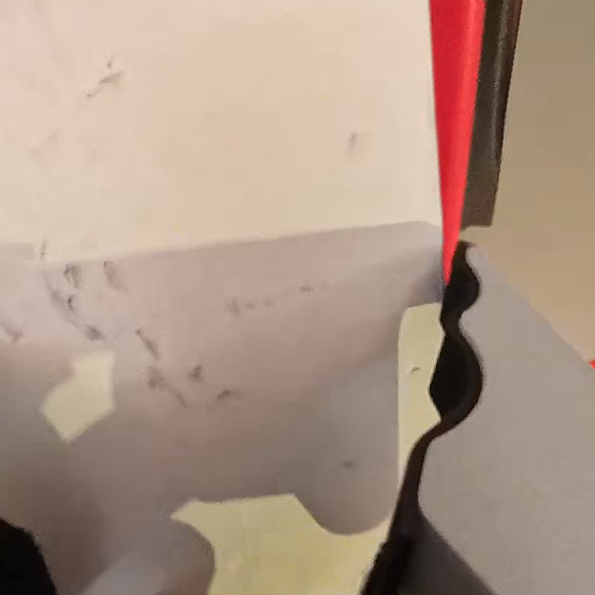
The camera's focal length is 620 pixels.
What's the distance to the mailer box at pixel (x=150, y=75) from the camera position? Reply in plain English.
Answer: 107 millimeters from the camera.
the depth at point (x=369, y=52)? Reply in plain English.
Answer: I'd say 120 millimeters.
What is the Euclidean distance between point (x=516, y=217) and the mailer box at pixel (x=150, y=75)? Reply in plain English.
Answer: Roughly 293 millimeters in a straight line.
Depth check: which is nearer the camera, point (x=516, y=217) or point (x=355, y=113)? Reply in plain English.
Answer: Point (x=355, y=113).
What's the z-distance of point (x=236, y=465) from the camera? Reply in plain English.
Answer: Roughly 128 millimeters.
I'm wondering how far point (x=121, y=594) is from point (x=369, y=52). Reply in plain English.
Answer: Approximately 120 millimeters.
Report the depth value at point (x=384, y=51). Reply in plain English.
Answer: 121 millimeters or so.
